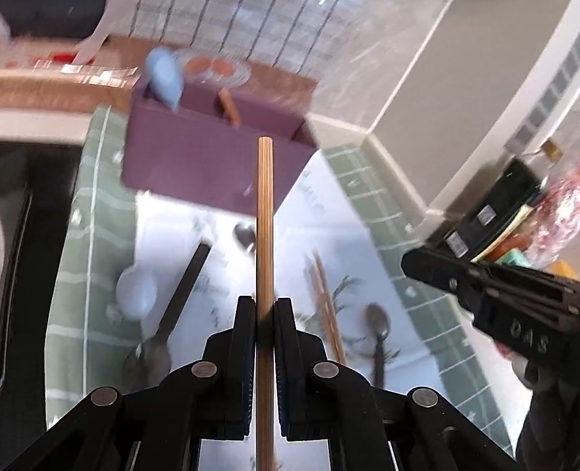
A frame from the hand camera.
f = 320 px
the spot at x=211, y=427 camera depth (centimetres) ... 6.6
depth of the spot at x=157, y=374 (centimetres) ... 20.7
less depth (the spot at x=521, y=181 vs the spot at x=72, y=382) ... spot at x=72, y=382
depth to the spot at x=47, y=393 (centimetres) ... 14.6
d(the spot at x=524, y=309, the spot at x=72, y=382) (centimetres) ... 25.7
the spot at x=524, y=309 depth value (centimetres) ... 10.7
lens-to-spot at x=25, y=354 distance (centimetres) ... 16.2
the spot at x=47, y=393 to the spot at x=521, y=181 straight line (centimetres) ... 52.8
